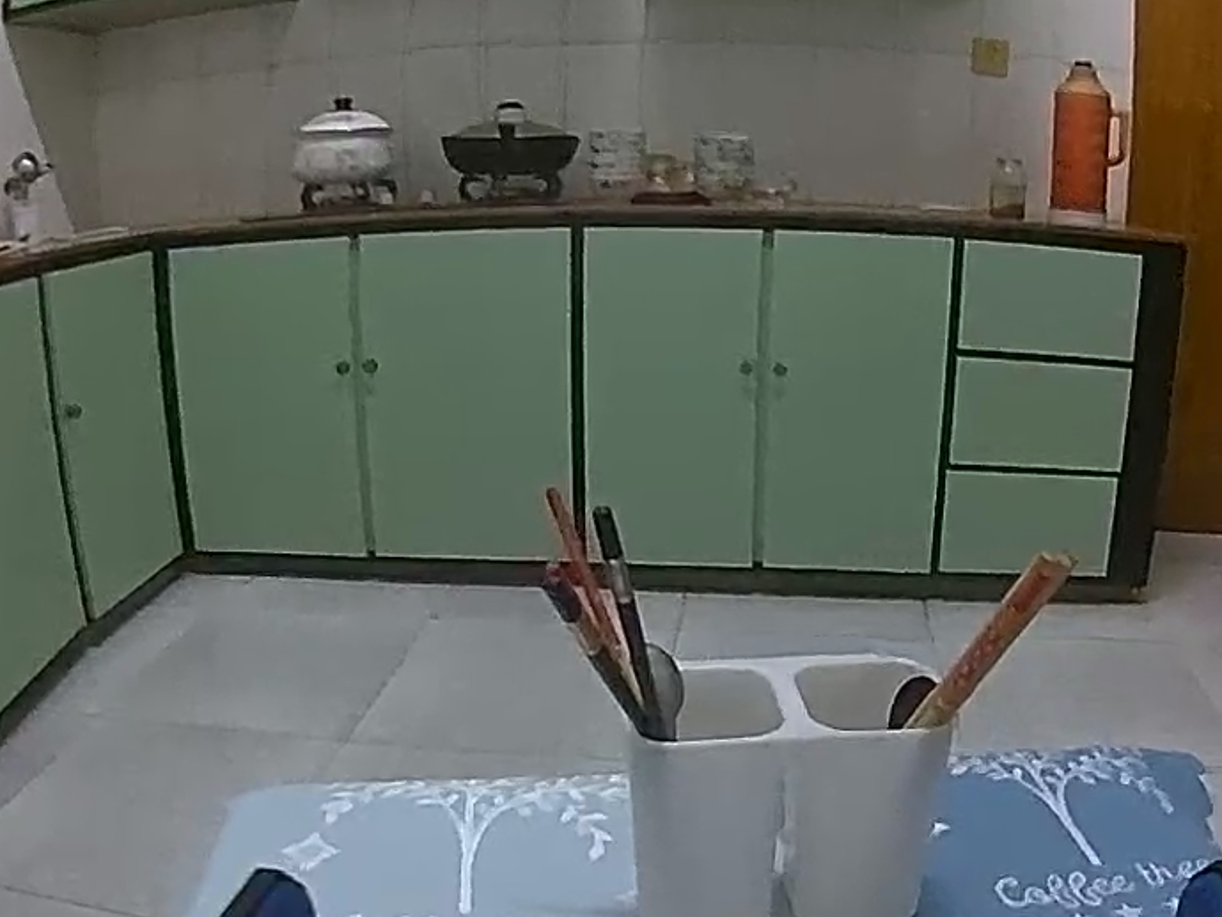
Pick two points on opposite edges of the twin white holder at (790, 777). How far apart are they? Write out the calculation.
Physical size ≈ 14.2 cm
Edge pixels: (630, 806), (937, 791)
Size in the image = √((937 − 630)² + (806 − 791)²) = 307 px
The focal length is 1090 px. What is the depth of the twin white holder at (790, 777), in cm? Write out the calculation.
Depth = focal length × physical size / size in the image = 1090 × 14.2 / 307 = 50.4 cm
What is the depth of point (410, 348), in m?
2.117
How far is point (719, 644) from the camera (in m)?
2.045
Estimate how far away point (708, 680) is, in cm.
52.9
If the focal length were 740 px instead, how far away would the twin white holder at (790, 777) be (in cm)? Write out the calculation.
Depth = focal length × physical size / size in the image = 740 × 14.2 / 307 = 34.2 cm
